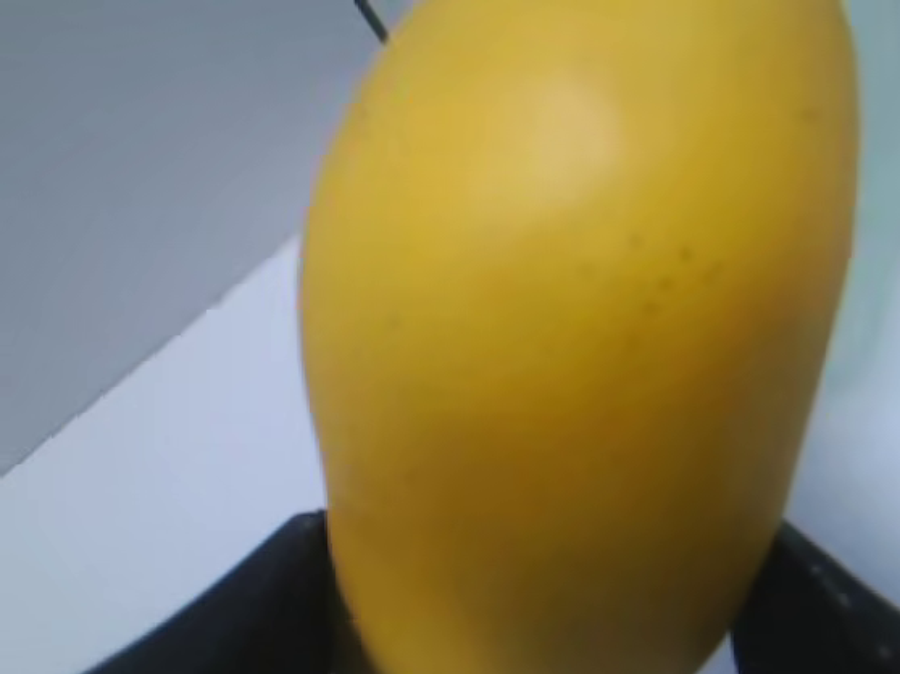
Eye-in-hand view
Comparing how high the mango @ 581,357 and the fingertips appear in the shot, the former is higher.
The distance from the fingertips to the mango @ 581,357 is 6.1 cm.
